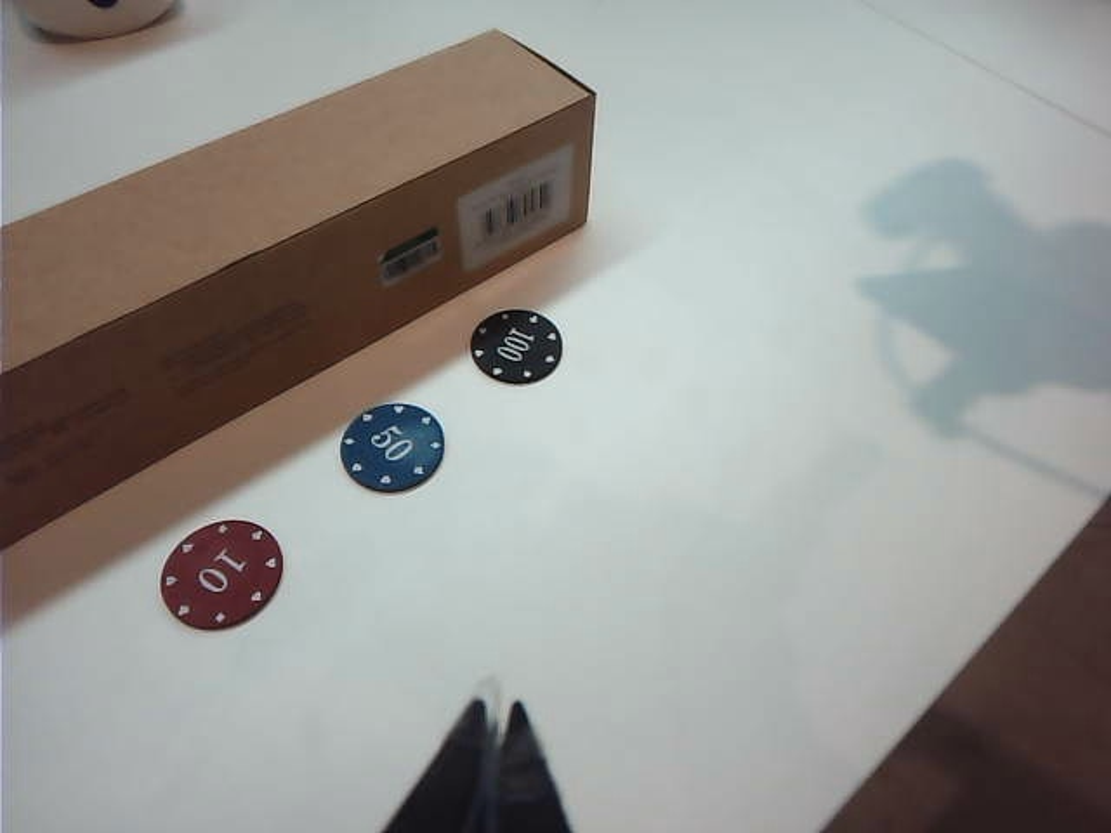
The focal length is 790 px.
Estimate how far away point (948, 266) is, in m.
0.374
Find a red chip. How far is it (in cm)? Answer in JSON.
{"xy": [221, 575], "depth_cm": 26.6}
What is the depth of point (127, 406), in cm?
26.7
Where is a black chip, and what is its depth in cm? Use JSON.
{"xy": [519, 344], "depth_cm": 33.2}
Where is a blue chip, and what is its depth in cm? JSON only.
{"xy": [394, 445], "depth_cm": 29.9}
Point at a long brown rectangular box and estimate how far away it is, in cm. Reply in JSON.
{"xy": [262, 243], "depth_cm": 26.5}
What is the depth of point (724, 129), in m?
0.426
